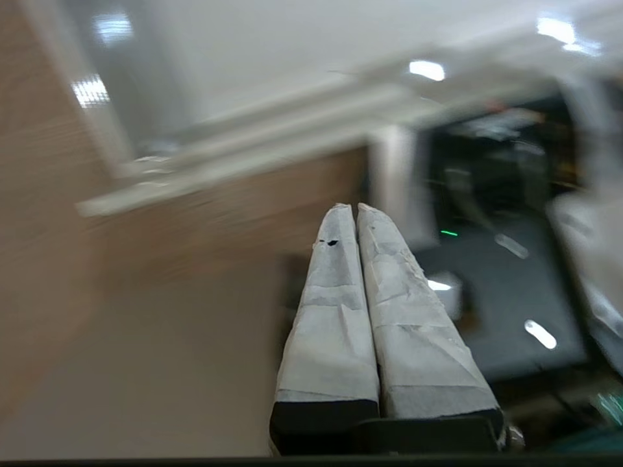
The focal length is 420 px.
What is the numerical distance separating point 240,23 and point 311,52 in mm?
105

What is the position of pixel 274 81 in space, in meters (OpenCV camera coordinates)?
(-0.054, -0.224, 0.625)

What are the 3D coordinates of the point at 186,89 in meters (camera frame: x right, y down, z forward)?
(-0.184, -0.212, 0.627)

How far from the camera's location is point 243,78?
2.042 feet

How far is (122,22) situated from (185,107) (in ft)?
0.45

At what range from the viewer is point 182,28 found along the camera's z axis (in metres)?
0.59

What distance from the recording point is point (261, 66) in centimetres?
61.6

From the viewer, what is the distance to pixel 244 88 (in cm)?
62.8

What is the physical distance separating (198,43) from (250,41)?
0.242 ft

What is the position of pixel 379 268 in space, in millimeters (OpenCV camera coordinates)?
(16, 8, 102)

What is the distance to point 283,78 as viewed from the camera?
624mm

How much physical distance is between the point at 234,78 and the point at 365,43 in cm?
19.7

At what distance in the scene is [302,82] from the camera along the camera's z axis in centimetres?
62.7

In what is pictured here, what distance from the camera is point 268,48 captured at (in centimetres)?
60.5

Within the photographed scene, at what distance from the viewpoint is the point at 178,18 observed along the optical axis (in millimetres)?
589

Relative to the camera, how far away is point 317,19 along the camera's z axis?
0.59 meters

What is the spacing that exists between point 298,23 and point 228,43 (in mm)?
103
